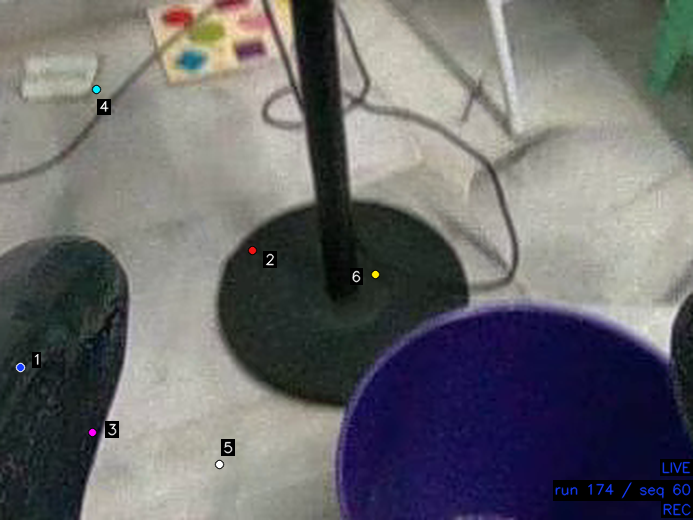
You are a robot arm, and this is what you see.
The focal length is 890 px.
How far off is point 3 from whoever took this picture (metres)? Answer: 0.090 m
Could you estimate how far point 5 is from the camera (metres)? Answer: 0.876 m
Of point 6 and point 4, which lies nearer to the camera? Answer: point 6
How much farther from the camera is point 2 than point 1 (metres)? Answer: 0.949 m
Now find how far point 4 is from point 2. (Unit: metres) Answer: 0.388 m
